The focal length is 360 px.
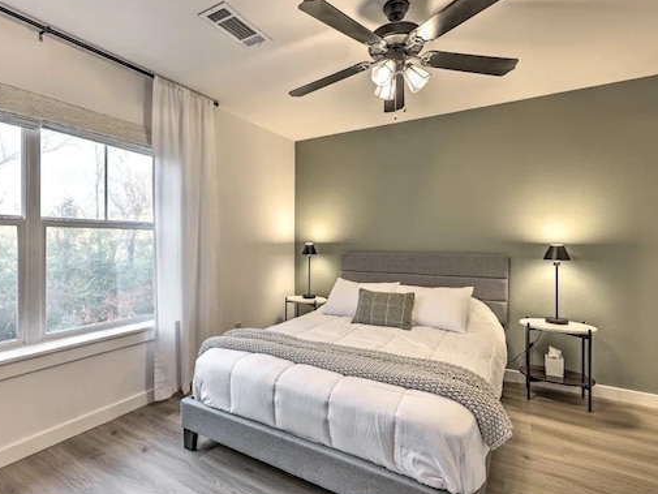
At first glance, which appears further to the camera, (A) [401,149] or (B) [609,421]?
(A) [401,149]

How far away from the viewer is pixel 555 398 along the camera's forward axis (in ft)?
10.5

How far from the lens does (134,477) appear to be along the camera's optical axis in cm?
204

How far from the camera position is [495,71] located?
209cm

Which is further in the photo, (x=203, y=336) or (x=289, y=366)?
(x=203, y=336)

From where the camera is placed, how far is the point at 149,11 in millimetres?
2082

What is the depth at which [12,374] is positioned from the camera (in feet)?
6.92

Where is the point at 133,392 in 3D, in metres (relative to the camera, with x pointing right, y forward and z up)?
(-1.61, 2.87, -1.20)

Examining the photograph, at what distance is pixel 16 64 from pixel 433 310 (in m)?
3.51

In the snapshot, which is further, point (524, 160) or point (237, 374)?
point (524, 160)

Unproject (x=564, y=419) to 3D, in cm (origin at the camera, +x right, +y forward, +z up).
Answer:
(182, 286, -133)

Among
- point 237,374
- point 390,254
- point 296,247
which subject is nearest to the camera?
point 237,374

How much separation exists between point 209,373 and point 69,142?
1.98 metres

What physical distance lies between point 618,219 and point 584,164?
0.55 meters

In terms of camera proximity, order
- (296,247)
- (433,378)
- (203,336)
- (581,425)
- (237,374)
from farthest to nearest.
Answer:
(296,247), (203,336), (581,425), (237,374), (433,378)

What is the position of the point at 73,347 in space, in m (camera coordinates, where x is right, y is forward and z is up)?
(-1.80, 2.43, -0.70)

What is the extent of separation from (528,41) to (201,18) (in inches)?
85.6

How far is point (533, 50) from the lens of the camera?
8.54 ft

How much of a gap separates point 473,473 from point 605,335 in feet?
8.05

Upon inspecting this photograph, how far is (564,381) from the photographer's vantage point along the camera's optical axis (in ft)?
10.1

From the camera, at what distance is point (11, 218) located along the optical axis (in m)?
2.22

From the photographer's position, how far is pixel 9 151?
223cm

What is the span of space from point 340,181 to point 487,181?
1.71 m
